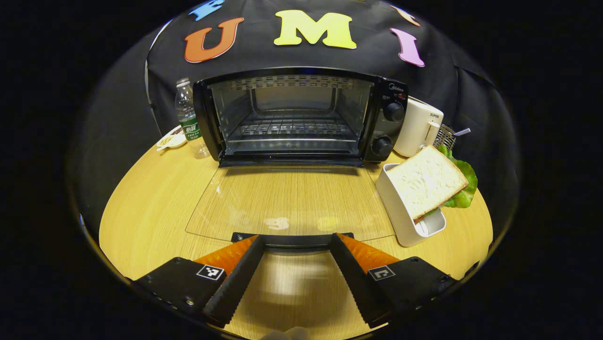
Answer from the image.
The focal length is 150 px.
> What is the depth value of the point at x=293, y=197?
about 221 mm
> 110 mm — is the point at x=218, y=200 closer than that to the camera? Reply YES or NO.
NO
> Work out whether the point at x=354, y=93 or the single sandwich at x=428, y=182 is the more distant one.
the point at x=354, y=93
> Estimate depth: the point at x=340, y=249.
about 115 mm
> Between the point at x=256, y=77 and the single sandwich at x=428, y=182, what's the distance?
about 299 mm
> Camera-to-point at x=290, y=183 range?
about 245 mm
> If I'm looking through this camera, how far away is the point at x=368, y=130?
about 221 mm
